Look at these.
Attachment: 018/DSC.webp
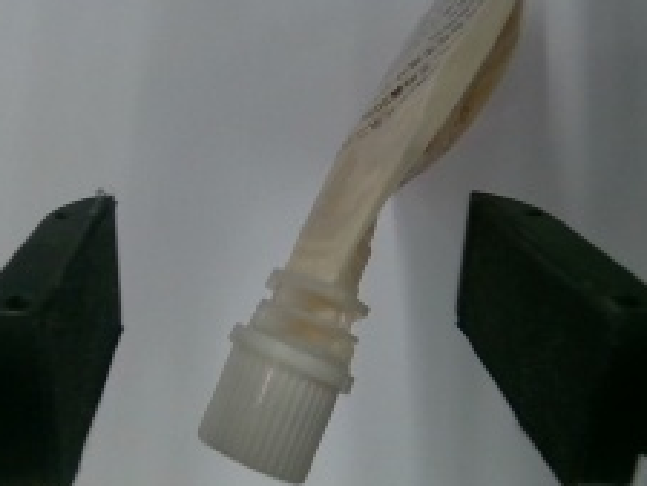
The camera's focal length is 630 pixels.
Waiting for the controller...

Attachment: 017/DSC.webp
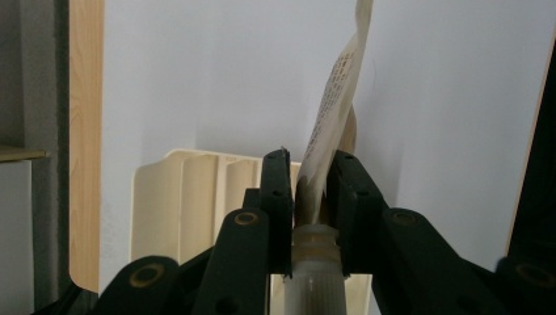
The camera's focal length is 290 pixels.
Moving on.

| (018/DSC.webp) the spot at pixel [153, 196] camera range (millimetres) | 263 |
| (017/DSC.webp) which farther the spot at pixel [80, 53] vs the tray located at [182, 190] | spot at pixel [80, 53] |
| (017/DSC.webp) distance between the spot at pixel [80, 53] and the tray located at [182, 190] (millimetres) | 287 |
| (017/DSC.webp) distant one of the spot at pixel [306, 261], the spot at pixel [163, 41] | spot at pixel [163, 41] |
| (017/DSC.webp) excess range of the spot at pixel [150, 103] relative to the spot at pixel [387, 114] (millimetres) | 93 |
